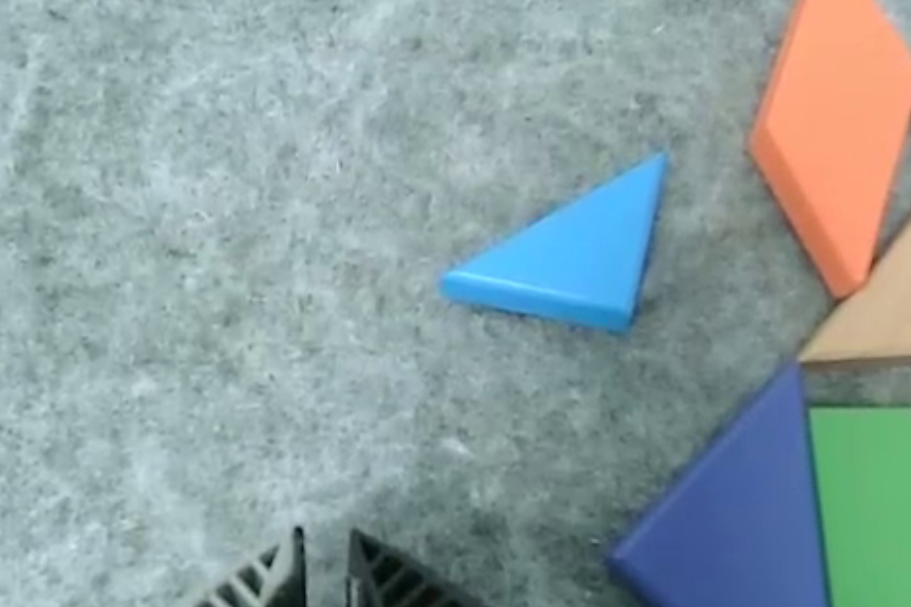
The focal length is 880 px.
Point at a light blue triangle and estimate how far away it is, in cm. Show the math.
Pixel: (571, 261)
Opposite edges: (549, 215), (613, 329)
Size in the image = sqrt((613 - 549)^2 + (329 - 215)^2) = 131 px
Physical size ≈ 2.4 cm
Distance = focal length * physical size / size in the image = 880 * 2.4 / 131 = 16.1 cm
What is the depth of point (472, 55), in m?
0.170
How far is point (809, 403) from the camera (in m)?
0.156
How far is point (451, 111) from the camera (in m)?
0.169
